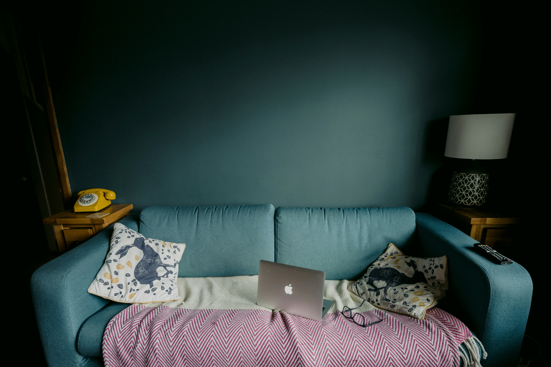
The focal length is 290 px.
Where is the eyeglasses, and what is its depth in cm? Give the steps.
Position in the image: (359, 316)
Opposite edges: (340, 311), (379, 322)
Size in pixels = √((379 - 340)² + (322 - 311)²) = 41 px
Real size ≈ 16.9 cm
Depth = focal length · real size / size in pixels = 290 · 16.9 / 41 = 119.5 cm
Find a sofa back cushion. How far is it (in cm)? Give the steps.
Position in the image: (339, 237)
Opposite edges: (276, 242), (413, 231)
Size in pixels = √((413 - 276)² + (242 - 231)²) = 137 px
Real size ≈ 72.5 cm
Depth = focal length · real size / size in pixels = 290 · 72.5 / 137 = 153.5 cm
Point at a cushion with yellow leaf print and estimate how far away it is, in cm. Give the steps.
Position in the image: (403, 283)
Opposite edges: (348, 288), (446, 280)
Size in pixels = √((446 - 348)² + (288 - 280)²) = 98 px
Real size ≈ 44.3 cm
Depth = focal length · real size / size in pixels = 290 · 44.3 / 98 = 131.1 cm
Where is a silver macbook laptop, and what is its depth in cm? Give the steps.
Position in the image: (292, 290)
Opposite edges: (258, 276), (331, 305)
Size in pixels = √((331 - 258)² + (305 - 276)²) = 79 px
Real size ≈ 32.9 cm
Depth = focal length · real size / size in pixels = 290 · 32.9 / 79 = 120.8 cm
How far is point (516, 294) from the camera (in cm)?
106.7
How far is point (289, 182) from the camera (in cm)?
176.3
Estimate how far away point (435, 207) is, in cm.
177.3
